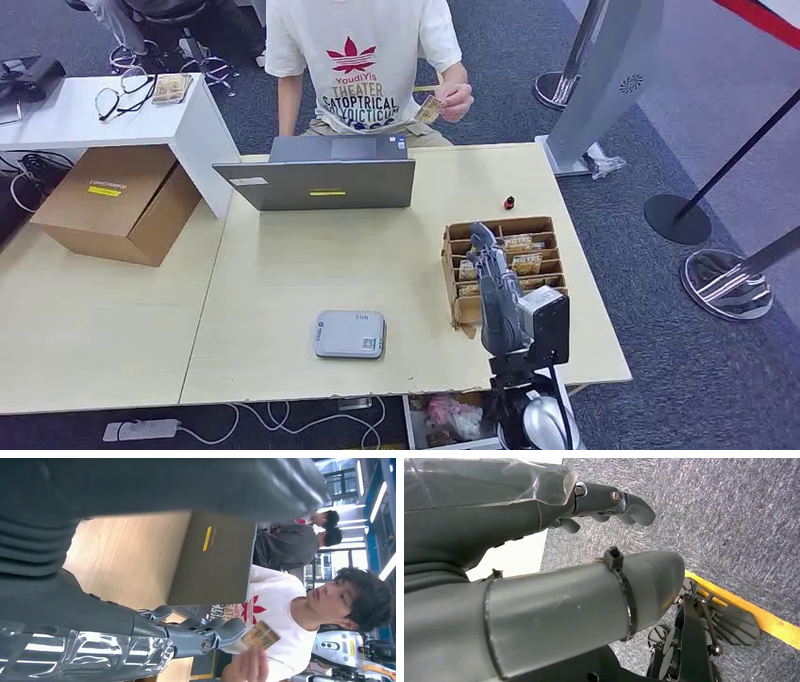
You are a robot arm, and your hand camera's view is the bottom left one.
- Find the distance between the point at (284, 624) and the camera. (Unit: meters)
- 0.772 m
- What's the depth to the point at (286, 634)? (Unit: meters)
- 0.759 m
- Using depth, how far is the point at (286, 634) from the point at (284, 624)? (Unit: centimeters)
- 3.7 cm
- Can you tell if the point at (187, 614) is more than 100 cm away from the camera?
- nope
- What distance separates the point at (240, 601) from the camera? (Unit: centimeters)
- 35.9 cm
